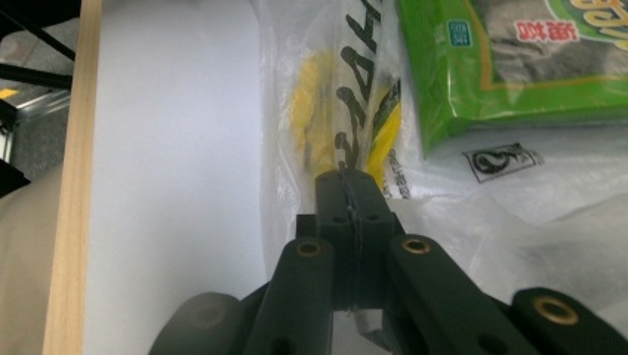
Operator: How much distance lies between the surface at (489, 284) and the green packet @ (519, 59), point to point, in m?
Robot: 0.076
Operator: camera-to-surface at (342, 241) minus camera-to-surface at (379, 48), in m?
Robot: -0.050
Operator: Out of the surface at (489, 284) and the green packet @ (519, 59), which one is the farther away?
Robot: green packet @ (519, 59)
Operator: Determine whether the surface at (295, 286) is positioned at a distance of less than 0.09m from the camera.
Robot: yep
